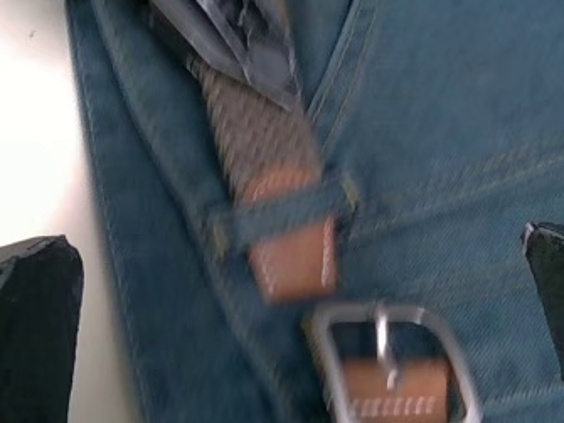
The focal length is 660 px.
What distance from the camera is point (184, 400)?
15.4cm

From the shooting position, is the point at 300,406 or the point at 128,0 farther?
the point at 128,0

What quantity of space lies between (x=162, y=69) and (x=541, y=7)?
0.432ft

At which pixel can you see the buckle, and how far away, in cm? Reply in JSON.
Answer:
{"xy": [394, 383], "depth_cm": 13.6}

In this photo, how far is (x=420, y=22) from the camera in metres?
0.220

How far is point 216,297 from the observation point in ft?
0.541

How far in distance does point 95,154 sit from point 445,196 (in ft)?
0.329

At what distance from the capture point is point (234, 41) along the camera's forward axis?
0.561 feet

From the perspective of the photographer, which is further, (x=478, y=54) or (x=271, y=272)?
(x=478, y=54)

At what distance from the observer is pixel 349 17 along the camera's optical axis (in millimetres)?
218

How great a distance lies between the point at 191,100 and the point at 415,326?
0.280 ft

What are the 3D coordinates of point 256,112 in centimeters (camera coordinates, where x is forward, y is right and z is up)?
(17.4, -0.7, 2.6)

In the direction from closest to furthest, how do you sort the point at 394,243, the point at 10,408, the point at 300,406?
the point at 10,408 → the point at 300,406 → the point at 394,243

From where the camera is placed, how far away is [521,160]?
7.99 inches

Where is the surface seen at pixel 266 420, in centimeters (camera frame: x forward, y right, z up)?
(15.1, -0.4, -4.8)

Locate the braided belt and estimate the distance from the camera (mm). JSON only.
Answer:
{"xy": [266, 137], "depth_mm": 173}

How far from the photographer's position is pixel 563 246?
0.302 ft

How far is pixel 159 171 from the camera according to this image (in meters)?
0.180

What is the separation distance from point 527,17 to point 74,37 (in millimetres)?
148
